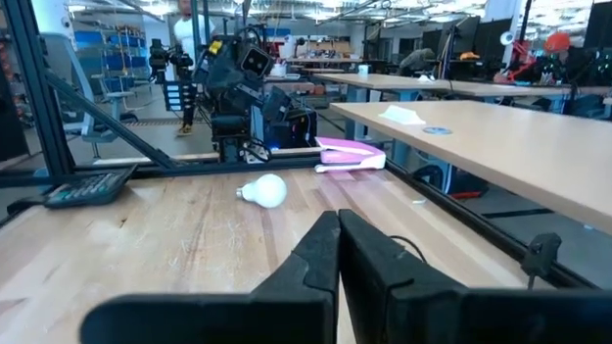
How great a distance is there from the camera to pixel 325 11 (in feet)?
14.65

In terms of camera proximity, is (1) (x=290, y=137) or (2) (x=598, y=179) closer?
(2) (x=598, y=179)

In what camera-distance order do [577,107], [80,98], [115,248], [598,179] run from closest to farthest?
[115,248], [598,179], [80,98], [577,107]

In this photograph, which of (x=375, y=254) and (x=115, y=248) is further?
(x=115, y=248)

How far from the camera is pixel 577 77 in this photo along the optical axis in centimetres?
239.4

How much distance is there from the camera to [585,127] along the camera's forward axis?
901 mm

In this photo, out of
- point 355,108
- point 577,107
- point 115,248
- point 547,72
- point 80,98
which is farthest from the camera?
point 547,72

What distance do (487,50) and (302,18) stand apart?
2.40 metres

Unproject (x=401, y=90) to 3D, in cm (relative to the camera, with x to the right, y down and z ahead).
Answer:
(65.4, -55.3, 219.2)

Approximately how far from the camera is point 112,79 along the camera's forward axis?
12.926 feet

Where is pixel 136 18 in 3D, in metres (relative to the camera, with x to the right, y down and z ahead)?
(-2.174, -1.974, 4.092)

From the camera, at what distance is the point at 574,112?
7.629 feet

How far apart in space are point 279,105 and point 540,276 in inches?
18.15

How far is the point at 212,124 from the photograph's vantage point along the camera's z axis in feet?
2.31

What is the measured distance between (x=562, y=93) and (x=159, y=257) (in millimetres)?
2837

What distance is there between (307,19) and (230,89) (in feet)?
14.43

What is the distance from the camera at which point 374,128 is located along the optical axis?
99.4cm

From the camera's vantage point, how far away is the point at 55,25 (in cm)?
375.6

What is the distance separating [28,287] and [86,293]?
7.4cm

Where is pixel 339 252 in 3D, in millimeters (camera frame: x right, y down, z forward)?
(9, 21, 84)

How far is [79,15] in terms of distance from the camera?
3906 mm

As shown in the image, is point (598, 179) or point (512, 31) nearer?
point (598, 179)

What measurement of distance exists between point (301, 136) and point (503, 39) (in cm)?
236.1
